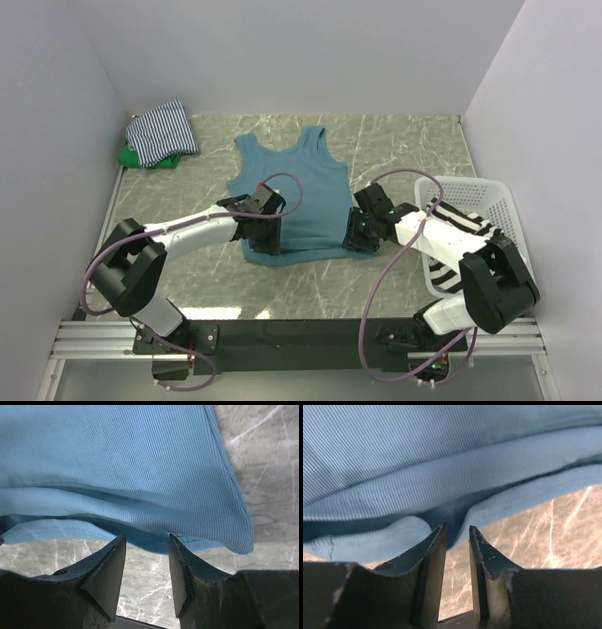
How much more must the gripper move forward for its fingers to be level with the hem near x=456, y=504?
approximately 26 millimetres

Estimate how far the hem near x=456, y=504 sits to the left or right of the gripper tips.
left: 2 millimetres

